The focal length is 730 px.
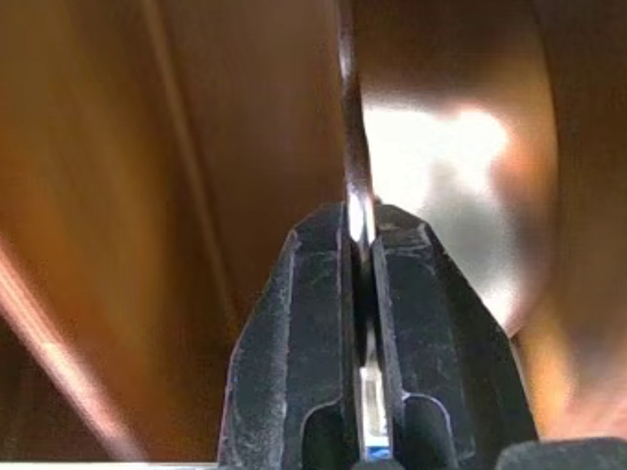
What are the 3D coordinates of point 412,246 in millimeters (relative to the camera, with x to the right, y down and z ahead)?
(12, 1, 91)

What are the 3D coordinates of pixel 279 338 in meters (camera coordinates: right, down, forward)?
(-0.004, 0.011, 0.081)

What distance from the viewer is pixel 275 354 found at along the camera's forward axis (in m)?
0.079

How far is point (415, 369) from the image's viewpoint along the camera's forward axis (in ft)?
0.245

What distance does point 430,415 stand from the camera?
0.238 ft

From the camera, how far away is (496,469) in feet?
0.222

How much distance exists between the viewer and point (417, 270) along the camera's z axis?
3.44 inches

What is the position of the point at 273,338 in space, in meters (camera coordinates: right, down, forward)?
(-0.004, 0.011, 0.081)

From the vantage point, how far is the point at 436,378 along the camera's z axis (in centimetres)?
7.4

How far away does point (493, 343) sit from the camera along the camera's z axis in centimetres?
8.2

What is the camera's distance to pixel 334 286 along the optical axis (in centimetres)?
8.6

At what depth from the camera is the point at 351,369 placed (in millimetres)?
77
